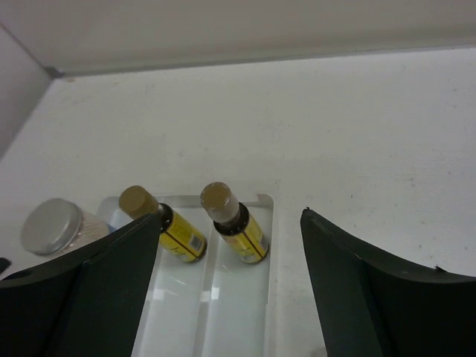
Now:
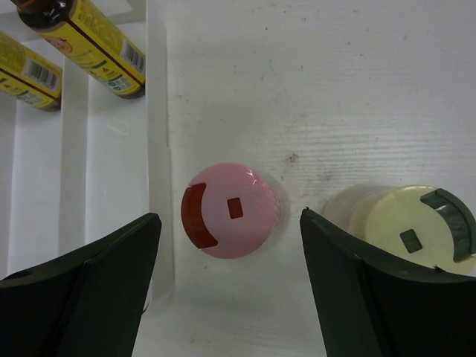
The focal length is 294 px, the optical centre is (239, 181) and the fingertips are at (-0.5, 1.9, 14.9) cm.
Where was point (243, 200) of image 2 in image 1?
out of view
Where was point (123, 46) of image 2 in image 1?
[260, 237]
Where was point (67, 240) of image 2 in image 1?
out of view
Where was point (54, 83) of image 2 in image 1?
[200, 247]
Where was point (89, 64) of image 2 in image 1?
[239, 249]
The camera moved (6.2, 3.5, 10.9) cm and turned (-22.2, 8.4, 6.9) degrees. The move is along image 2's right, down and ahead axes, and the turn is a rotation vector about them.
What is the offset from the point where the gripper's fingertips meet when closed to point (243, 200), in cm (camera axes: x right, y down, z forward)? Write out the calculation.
Same point in image 1: out of view, so can't triangulate
Depth by eye ≈ 14.2 cm
Right of the camera = (x - centre x) · depth / focal length = (243 - 239) · 14.2 / 294 = 0.2 cm
Down from the camera = (y - centre y) · depth / focal length = (200 - 181) · 14.2 / 294 = 0.9 cm
From the fingertips = (right, down, depth) - fingertips = (0.2, 0.9, 14.2) - (-0.5, 1.9, 14.9) = (0.7, -1.0, -0.7) cm
Between the fingers? maybe
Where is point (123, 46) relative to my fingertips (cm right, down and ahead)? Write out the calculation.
Same point in image 1: (260, 237)
Lens distortion: small
With the camera's turn undone = (260, 237) rotated by (22.2, -8.4, -6.9) degrees = (216, 121)
Shift in x = 216 - 123 = 93 px
Pixels from centre = 216 - 239 = -23 px
Depth = (focal length · move right - pixels from centre · move ahead) / shift = (294 · 6.2 - (-23) · 10.9) / 93 = (1822.8 - (-250.7)) / 93 = 2073.5 / 93 = 22.3 cm
Right of the camera ≈ -8.9 cm
Down from the camera ≈ -10.4 cm
From the fingertips = (right, down, depth) - fingertips = (-8.9, -10.4, 22.3) - (-0.5, 1.9, 14.9) = (-8.4, -12.3, 7.4) cm
Between the fingers? no
